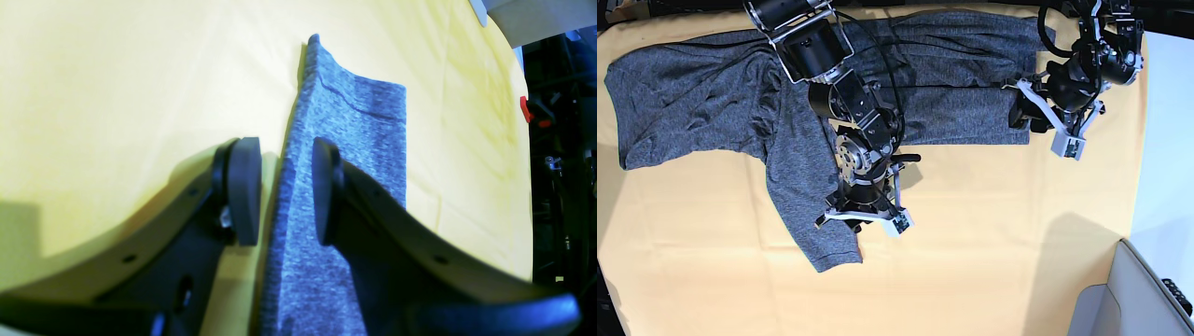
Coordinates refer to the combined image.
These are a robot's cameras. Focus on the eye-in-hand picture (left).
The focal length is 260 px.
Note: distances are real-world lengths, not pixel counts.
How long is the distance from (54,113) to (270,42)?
97mm

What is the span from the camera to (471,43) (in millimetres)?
323

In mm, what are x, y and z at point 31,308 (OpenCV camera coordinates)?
(-41, 22, 39)

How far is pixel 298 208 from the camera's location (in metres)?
0.133

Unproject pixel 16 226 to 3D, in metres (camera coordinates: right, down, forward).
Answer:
(-0.086, 0.018, 0.077)

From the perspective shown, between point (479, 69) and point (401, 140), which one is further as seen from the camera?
point (479, 69)

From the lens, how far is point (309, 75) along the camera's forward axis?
0.149 metres

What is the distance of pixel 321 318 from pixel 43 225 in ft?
0.403

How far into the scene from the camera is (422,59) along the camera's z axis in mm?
239

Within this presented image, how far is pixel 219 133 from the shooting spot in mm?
116

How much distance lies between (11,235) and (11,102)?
4.1 centimetres

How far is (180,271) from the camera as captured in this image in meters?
0.068

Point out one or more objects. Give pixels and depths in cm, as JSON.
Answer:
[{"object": "cloth", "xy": [358, 137], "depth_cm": 17.2}]

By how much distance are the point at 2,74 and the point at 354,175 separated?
0.115 meters

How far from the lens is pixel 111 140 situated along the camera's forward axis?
3.60 inches

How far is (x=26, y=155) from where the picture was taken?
0.078m

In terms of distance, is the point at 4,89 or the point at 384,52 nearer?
the point at 4,89

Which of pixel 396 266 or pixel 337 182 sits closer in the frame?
pixel 396 266
